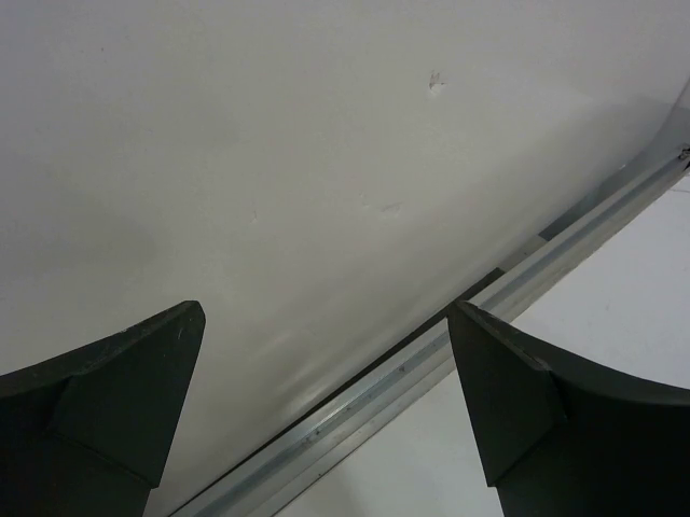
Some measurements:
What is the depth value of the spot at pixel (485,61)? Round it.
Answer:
24 centimetres.
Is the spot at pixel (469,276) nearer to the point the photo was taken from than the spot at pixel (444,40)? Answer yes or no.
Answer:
No.
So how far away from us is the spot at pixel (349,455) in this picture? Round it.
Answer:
25 centimetres.
